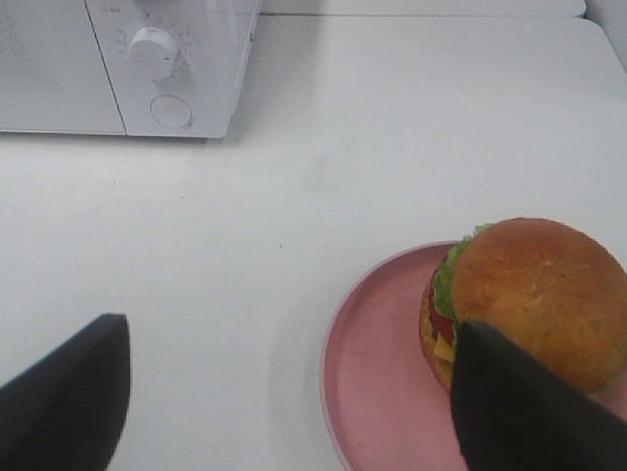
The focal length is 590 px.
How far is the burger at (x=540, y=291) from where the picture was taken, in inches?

12.6

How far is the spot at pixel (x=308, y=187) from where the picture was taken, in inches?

20.0

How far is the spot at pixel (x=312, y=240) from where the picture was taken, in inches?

18.5

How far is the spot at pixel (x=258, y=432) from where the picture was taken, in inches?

14.7

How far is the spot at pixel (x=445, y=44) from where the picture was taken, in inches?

25.5

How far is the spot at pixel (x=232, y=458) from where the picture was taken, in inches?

14.4

